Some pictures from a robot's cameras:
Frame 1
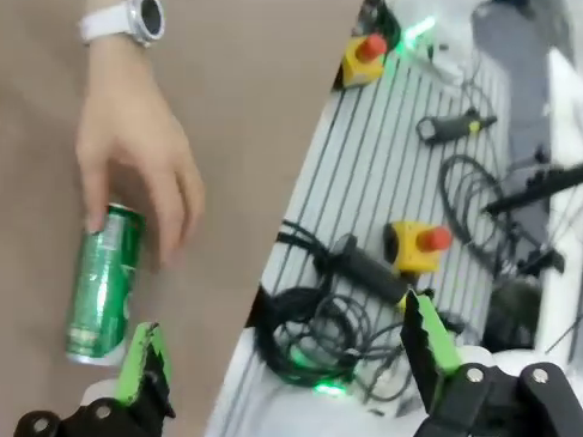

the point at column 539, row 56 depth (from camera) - 2819 mm
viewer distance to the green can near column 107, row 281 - 326 mm
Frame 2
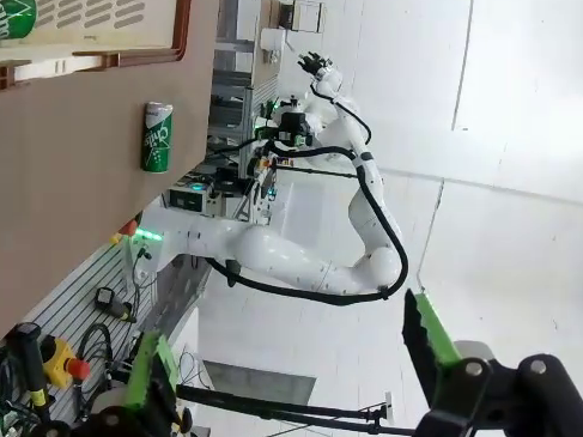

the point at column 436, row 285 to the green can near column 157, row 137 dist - 4549 mm
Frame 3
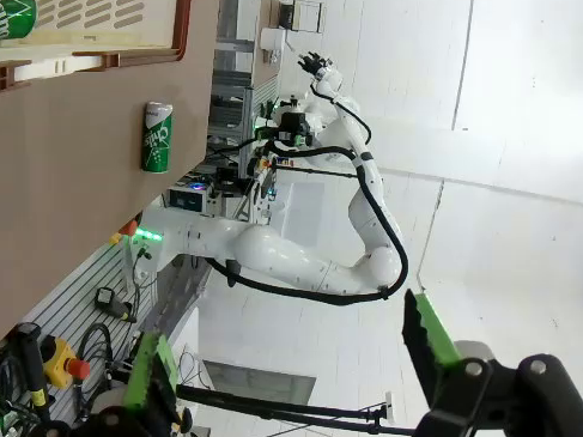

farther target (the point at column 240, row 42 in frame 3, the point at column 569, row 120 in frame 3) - The point at column 569, row 120 in frame 3
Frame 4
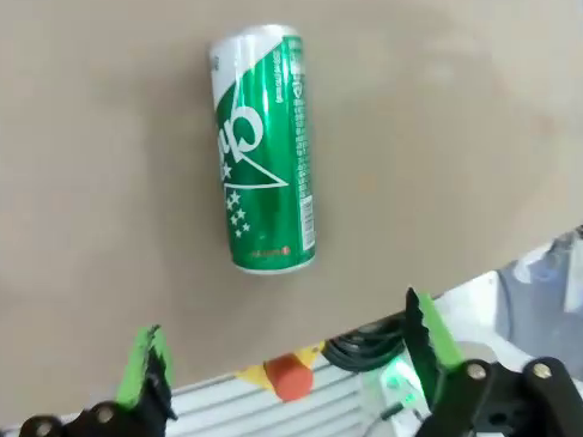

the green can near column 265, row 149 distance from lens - 221 mm
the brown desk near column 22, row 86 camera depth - 203 mm
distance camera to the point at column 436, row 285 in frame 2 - 4795 mm
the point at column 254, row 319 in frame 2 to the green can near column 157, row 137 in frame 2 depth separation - 3491 mm
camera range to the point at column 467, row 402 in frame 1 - 86 mm
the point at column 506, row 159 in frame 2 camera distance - 4223 mm
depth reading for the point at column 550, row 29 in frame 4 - 369 mm
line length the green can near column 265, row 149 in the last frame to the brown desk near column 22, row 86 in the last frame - 144 mm
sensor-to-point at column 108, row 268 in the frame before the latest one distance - 1007 mm
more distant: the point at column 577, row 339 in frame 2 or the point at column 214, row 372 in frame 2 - The point at column 577, row 339 in frame 2
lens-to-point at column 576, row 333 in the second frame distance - 3905 mm
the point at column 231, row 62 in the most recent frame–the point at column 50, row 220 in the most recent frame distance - 138 mm
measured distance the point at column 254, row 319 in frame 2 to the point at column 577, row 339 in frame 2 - 3476 mm
